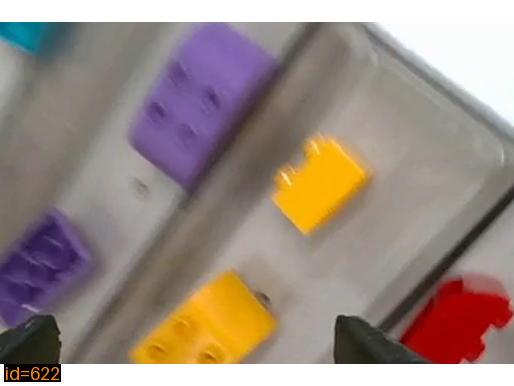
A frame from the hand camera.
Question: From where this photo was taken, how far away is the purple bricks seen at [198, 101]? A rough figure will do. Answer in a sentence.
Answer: It's about 21 centimetres away.

